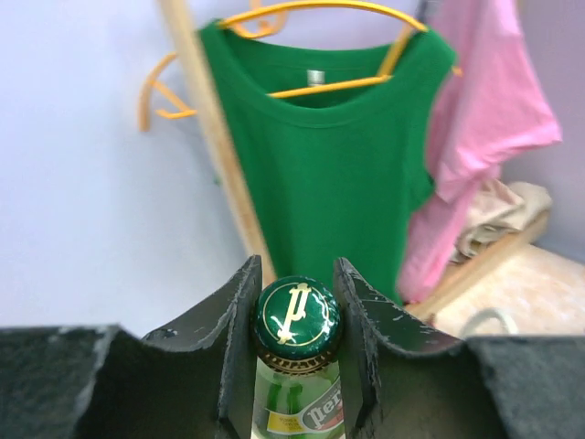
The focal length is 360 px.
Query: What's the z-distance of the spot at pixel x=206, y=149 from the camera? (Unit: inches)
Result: 21.3 in
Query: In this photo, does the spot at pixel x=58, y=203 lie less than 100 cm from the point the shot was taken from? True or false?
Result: true
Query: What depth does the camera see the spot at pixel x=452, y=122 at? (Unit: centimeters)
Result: 40.4 cm
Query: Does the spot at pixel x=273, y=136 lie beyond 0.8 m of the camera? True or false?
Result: false
